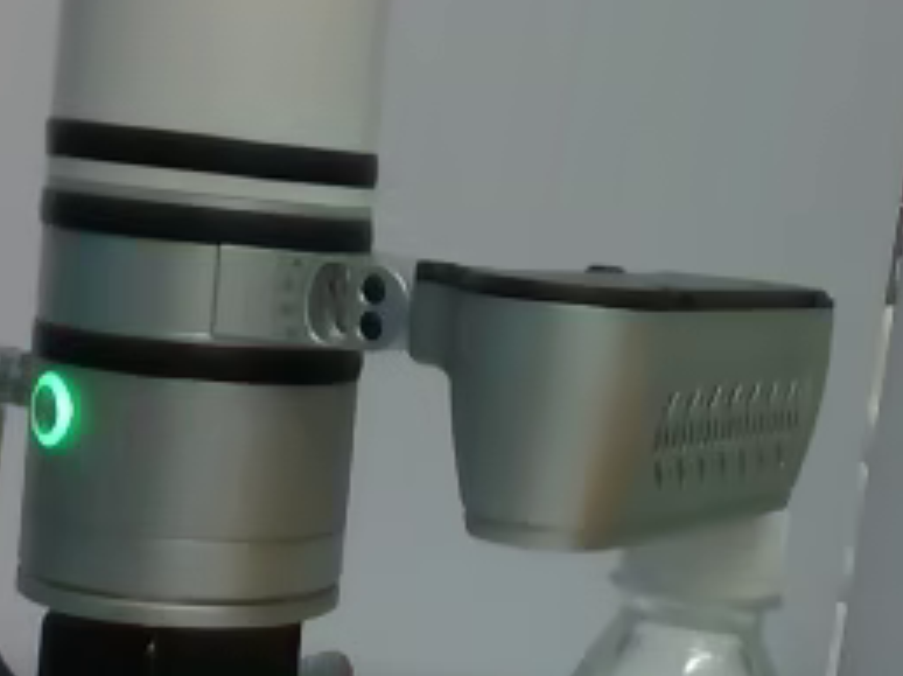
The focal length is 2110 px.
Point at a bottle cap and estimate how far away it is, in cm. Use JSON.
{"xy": [729, 562], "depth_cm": 39.3}
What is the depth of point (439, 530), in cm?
87.3
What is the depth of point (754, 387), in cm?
37.4
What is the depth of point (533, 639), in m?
0.898
